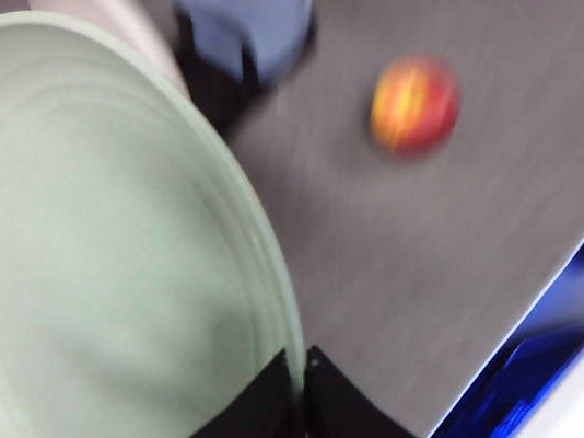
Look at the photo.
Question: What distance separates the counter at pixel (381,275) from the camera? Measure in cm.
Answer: From the viewpoint of this photo, the counter at pixel (381,275) is 44.2 centimetres away.

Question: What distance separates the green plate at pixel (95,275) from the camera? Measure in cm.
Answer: From the viewpoint of this photo, the green plate at pixel (95,275) is 17.8 centimetres away.

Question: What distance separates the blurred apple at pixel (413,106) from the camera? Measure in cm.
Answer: From the viewpoint of this photo, the blurred apple at pixel (413,106) is 43.6 centimetres away.

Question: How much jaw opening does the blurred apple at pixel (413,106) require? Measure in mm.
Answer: For the blurred apple at pixel (413,106), the width is 75 millimetres.

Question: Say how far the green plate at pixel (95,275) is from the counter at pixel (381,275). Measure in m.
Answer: In the real scene, the green plate at pixel (95,275) and the counter at pixel (381,275) are separated by 0.302 metres, point to point.

